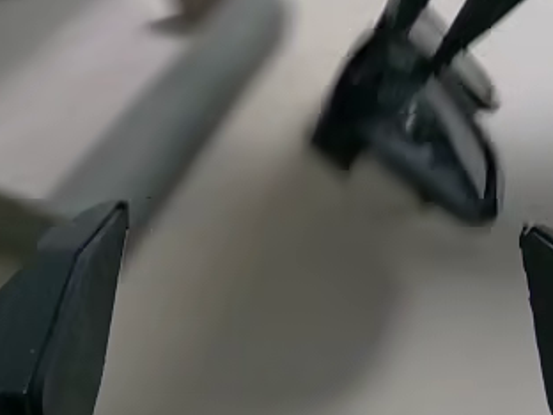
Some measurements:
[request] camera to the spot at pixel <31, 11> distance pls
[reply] About 26.2 cm from the camera.
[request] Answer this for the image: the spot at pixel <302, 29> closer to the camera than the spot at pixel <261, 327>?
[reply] Nope
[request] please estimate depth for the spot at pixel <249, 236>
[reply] 22.7 cm or so.
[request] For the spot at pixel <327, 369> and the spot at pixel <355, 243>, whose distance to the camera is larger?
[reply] The spot at pixel <355, 243> sits farther back.
